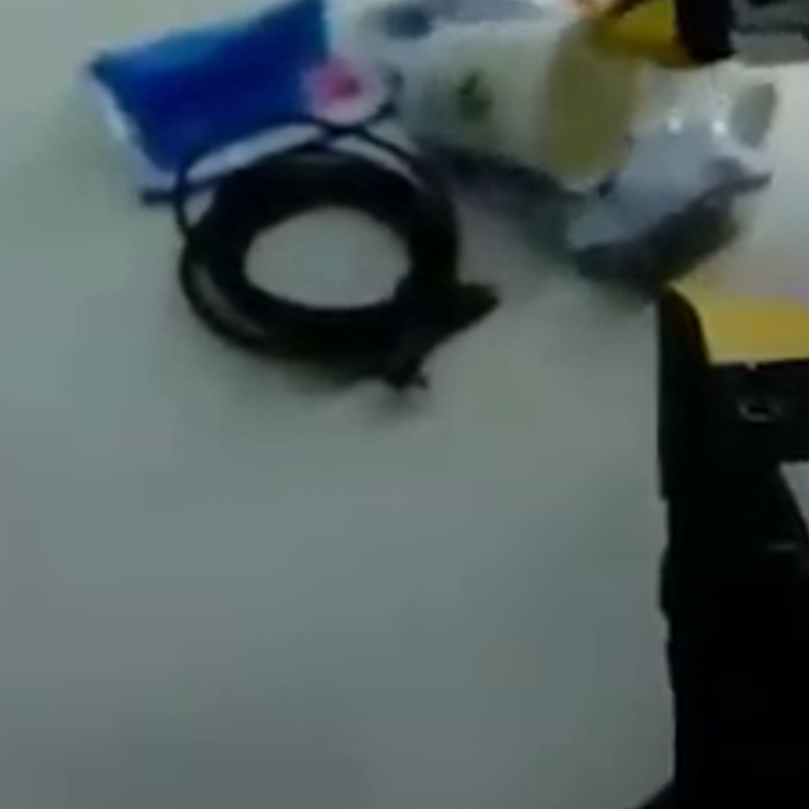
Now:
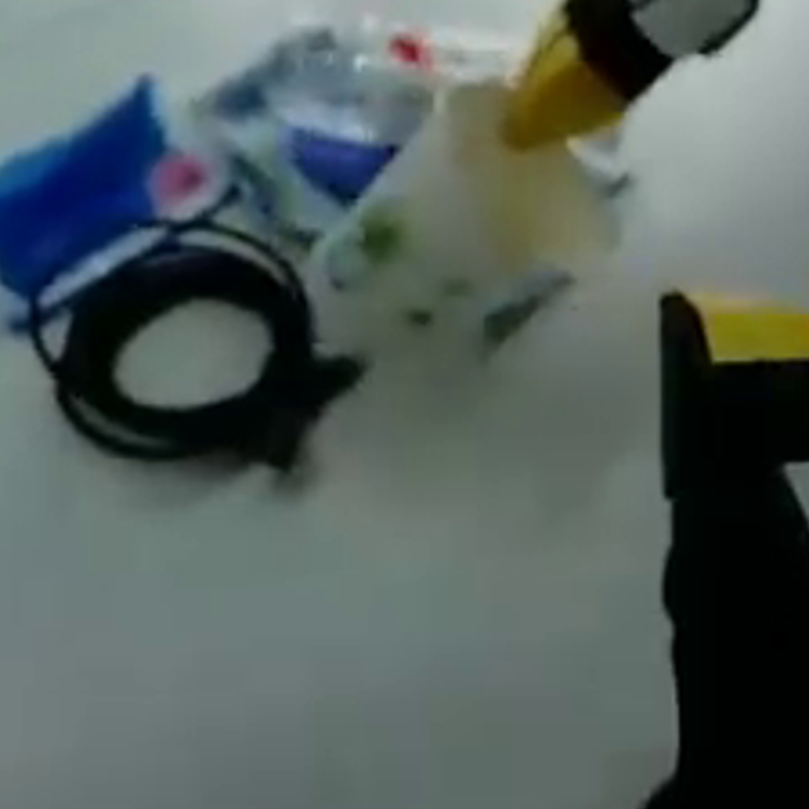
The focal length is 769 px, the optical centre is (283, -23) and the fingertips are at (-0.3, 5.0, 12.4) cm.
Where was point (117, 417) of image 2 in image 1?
[242, 307]
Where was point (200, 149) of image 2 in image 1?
[361, 61]
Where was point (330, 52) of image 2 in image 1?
out of view
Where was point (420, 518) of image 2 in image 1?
[526, 459]
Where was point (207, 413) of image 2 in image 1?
[335, 319]
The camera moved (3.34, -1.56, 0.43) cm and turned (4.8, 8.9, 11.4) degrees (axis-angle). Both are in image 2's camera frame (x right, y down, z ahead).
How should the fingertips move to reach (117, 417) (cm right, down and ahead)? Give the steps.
Match in image 1: (242, 307)
Lens distortion: too large to triangulate
Depth by eye ≈ 23.7 cm
Right of the camera ≈ -5.9 cm
Down from the camera ≈ 15.7 cm
Offset = (right, down, depth) - fingertips = (-5.9, 15.7, 23.7) - (-0.3, 5.0, 12.4) = (-5.6, 10.7, 11.3) cm
Would the fingertips close on that exact spot? no
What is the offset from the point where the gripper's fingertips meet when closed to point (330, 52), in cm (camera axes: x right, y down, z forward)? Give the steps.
Match in image 1: out of view, so can't triangulate
Depth by eye ≈ 38.9 cm
Right of the camera = (x - centre x) × depth / focal length = (330 - 283) × 38.9 / 769 = 2.4 cm
Down from the camera = (y - centre y) × depth / focal length = (52 - (-23)) × 38.9 / 769 = 3.8 cm
Offset = (right, down, depth) - fingertips = (2.4, 3.8, 38.9) - (-0.3, 5.0, 12.4) = (2.7, -1.2, 26.5) cm
Would the fingertips close on that exact spot? no
